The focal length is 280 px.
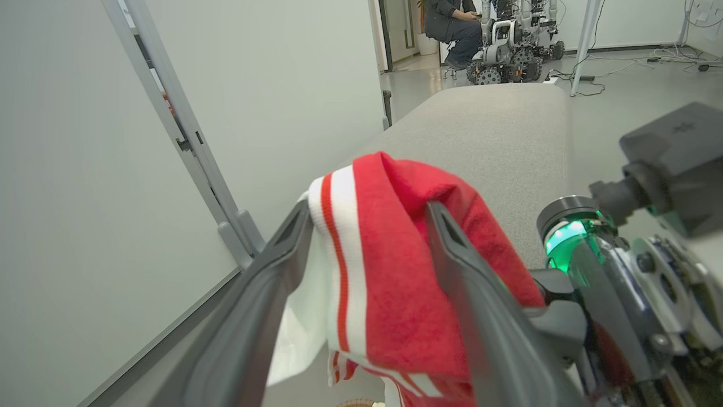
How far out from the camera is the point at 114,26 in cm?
54.5

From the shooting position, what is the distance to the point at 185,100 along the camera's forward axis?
685mm

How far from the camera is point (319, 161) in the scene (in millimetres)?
1127

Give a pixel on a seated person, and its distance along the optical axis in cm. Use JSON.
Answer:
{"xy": [458, 29], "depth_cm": 267.0}

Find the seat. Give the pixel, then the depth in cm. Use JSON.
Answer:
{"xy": [486, 136], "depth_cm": 67.8}

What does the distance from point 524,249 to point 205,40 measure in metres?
0.85

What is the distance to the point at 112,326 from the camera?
61.0 cm

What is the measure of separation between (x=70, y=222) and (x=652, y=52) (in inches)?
164.49

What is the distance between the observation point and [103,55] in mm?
538

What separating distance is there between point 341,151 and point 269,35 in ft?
1.72

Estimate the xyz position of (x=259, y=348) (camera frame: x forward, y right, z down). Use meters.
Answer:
(0.061, -0.023, 0.034)

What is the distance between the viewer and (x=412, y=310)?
3.56 inches

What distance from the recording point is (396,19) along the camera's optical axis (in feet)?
13.50

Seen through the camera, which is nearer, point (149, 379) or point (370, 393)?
point (370, 393)

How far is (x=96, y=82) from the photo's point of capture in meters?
0.54

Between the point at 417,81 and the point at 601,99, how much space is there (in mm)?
2021

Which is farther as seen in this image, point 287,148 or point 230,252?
point 287,148

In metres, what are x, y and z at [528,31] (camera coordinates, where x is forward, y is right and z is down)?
(2.424, 1.496, -1.466)

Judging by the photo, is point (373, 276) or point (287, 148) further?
point (287, 148)
